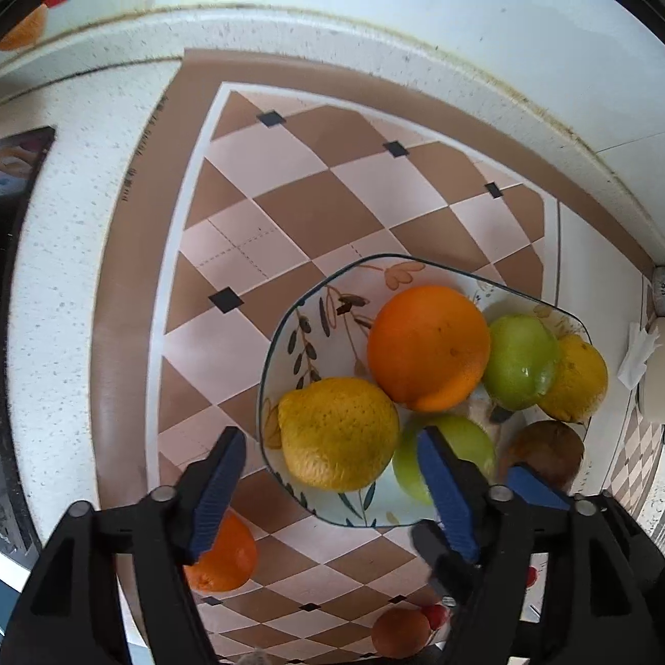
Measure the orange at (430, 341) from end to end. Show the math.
True span ≈ 5.9 cm
Opposite edges: (401, 403), (455, 291)
Span in the image = √((455 - 401)² + (403 - 291)²) = 124 px
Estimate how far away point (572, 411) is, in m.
0.160
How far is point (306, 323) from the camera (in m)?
0.154
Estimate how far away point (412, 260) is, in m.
0.156
